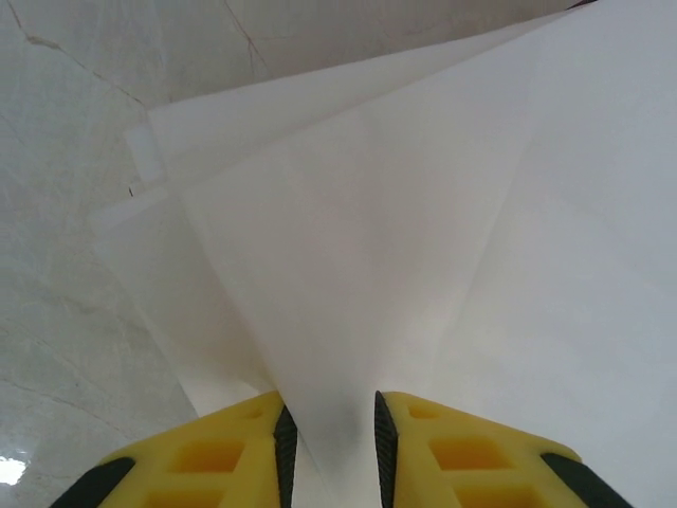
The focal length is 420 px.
Quick one: depth of the surface at 642,316, in inches? Use a full sentence.
From the lens, the surface at 642,316 is about 5.5 inches away.
What's the camera's distance to the surface at 417,152, in inches? Use a full sentence.
The estimated depth of the surface at 417,152 from the camera is 3.9 inches.
How much distance separates the camera from the surface at 32,82, in inches? Use a full sentence.
The distance between the camera and the surface at 32,82 comes out to 5.0 inches.
Between the surface at 275,339 and the surface at 279,31, which is nearer the lens? Use a full sentence.
Weighing the surface at 279,31 against the surface at 275,339 for camera distance, the nearer is the surface at 275,339.
Give me the range from the camera to the surface at 568,305. Report lengths in inches. Use a full sentence.
The z-distance from the camera to the surface at 568,305 is 5.0 inches.
Need depth of the surface at 554,40 from the camera. Report lengths in inches. Use a full sentence.
The camera depth at the surface at 554,40 is 4.3 inches.
Taking depth into account, what's the distance between the surface at 279,31 and the surface at 275,339, in inches? Use a full sentence.
The distance from the surface at 279,31 to the surface at 275,339 is 4.3 inches.
